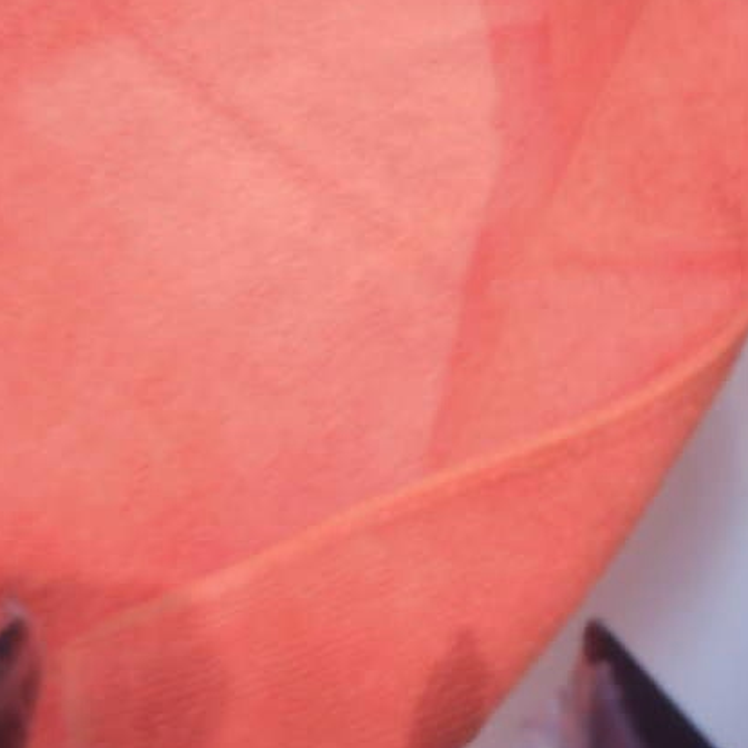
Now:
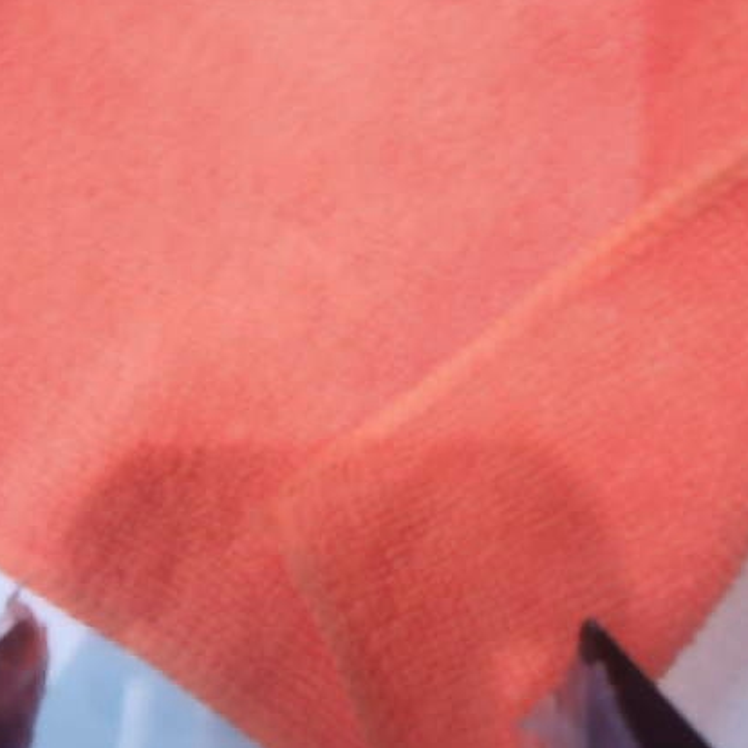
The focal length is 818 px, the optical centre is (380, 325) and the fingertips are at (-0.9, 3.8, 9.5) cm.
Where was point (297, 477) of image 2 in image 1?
[88, 636]
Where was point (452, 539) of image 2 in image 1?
[218, 718]
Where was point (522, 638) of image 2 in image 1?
out of view
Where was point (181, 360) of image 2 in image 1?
out of view
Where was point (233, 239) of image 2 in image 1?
[76, 401]
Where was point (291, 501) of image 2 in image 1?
[79, 654]
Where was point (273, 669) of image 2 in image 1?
out of view
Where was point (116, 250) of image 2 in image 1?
out of view
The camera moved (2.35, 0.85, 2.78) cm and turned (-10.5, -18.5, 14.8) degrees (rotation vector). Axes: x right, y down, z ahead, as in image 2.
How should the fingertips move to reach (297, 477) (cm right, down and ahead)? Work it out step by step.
Match in image 1: (88, 636)
Lens distortion: small
With the camera's turn undone = (88, 636) rotated by (10.5, 18.5, -14.8) degrees = (430, 490)
Parallax in x = 430 − 297 = 133 px
Pixels from centre = 430 − 380 = 50 px
Depth = (focal length × move right − pixels from centre × move ahead) / parallax = (818 × 2.35 − 50 × 2.78) / 133 = (1922.3 − 139) / 133 = 1783.3 / 133 = 13.4 cm
Right of the camera = (x − centre x) × depth / focal length = (297 − 380) × 13.4 / 818 = -1.4 cm
Down from the camera = (y − centre y) × depth / focal length = (477 − 325) × 13.4 / 818 = 2.5 cm
Offset = (right, down, depth) − fingertips = (-1.4, 2.5, 13.4) − (-0.9, 3.8, 9.5) = (-0.5, -1.3, 3.9) cm
Would closing now pinch that exact spot? no
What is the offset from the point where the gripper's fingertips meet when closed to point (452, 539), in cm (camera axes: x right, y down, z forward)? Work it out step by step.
Match in image 1: (218, 718)
Lens distortion: small
With the camera's turn undone = (218, 718) rotated by (10.5, 18.5, -14.8) degrees = (565, 542)
Parallax in x = 565 − 452 = 113 px
Pixels from centre = 565 − 380 = 185 px
Depth = (focal length × move right − pixels from centre × move ahead) / parallax = (818 × 2.35 − 185 × 2.78) / 113 = (1922.3 − 514.3) / 113 = 1408 / 113 = 12.5 cm
Right of the camera = (x − centre x) × depth / focal length = (452 − 380) × 12.5 / 818 = 1.1 cm
Down from the camera = (y − centre y) × depth / focal length = (539 − 325) × 12.5 / 818 = 3.3 cm
Offset = (right, down, depth) − fingertips = (1.1, 3.3, 12.5) − (-0.9, 3.8, 9.5) = (2.0, -0.5, 3.0) cm
Would closing now pinch that exact spot? no
